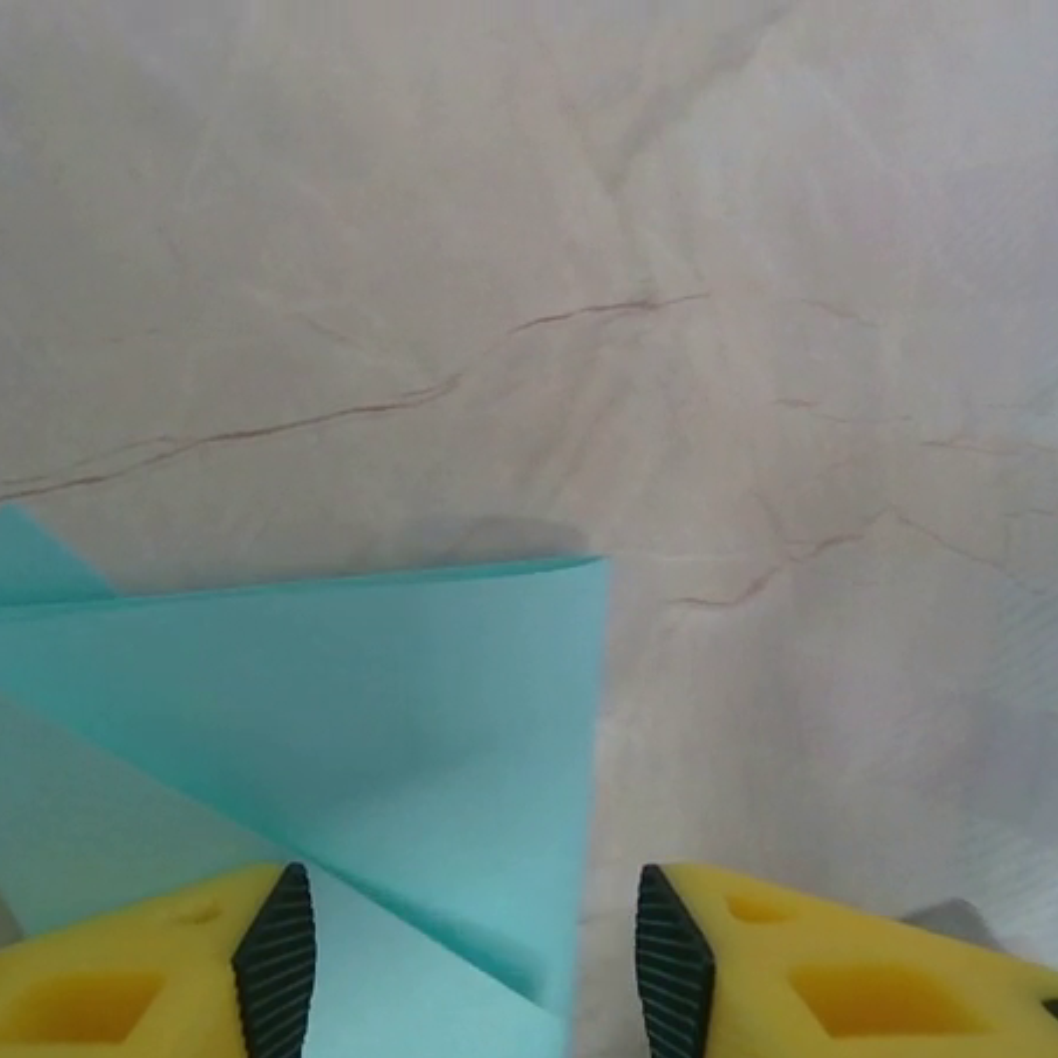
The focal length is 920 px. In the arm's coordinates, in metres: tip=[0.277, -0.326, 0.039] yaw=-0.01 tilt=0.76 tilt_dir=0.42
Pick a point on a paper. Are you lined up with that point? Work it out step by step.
Paper: pixel (377, 729)
Spot straight below the gripper: (354, 839)
Gap right in the picture ≈ 0.003 m
Gap up in the picture ≈ 0.013 m
Picture right, in the arm's axes = (cos(yaw), sin(yaw)) = (cos(-0.01), sin(-0.01)) = (1.000, -0.010)
Picture up, in the arm's axes = (-sin(yaw), cos(yaw)) = (0.010, 1.000)
Move = gap right · picture right + gap up · picture up = 0.003 · (1.000, -0.010) + 0.013 · (0.010, 1.000) = (0.003, 0.013) m
Target = tip + move = (0.277, -0.326) + (0.003, 0.013) = (0.280, -0.313) m
Distance to move = √(0.003² + 0.013²) = 0.013 m
Lined up (within 0.02 m)? 0.013 < 0.02, so yes
